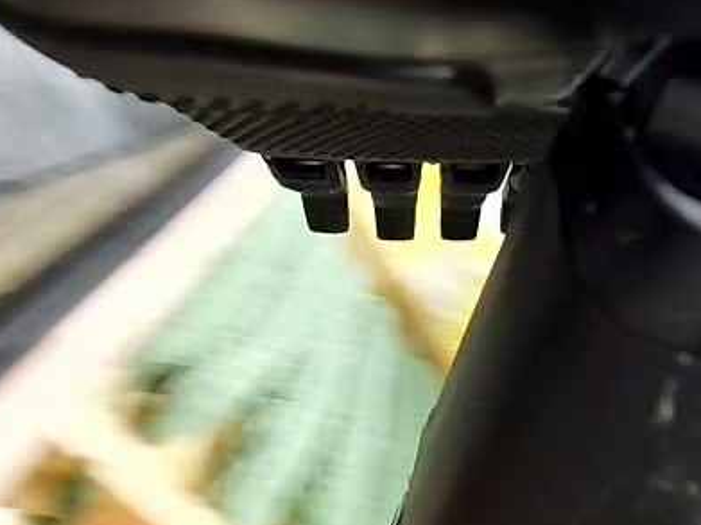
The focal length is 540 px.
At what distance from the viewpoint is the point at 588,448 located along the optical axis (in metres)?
0.05

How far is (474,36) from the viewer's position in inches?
1.74

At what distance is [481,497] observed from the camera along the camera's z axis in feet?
0.21

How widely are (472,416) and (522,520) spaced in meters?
0.01

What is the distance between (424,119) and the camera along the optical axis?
0.07 m

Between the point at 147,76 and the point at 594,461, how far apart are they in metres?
0.06

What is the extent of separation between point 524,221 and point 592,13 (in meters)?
0.02

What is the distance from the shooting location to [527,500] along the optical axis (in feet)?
0.19

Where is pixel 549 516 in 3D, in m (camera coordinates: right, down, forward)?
(0.023, 0.030, 0.059)

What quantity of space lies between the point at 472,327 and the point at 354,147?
0.04m

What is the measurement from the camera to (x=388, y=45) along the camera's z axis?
4.7cm

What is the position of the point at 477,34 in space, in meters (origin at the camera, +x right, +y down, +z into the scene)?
(0.010, -0.018, 0.044)

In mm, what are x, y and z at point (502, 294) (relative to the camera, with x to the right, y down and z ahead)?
(17, 4, 58)

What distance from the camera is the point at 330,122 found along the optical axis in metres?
0.07

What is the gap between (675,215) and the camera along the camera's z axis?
42 millimetres

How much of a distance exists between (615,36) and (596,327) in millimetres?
25

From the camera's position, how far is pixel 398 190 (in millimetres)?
137
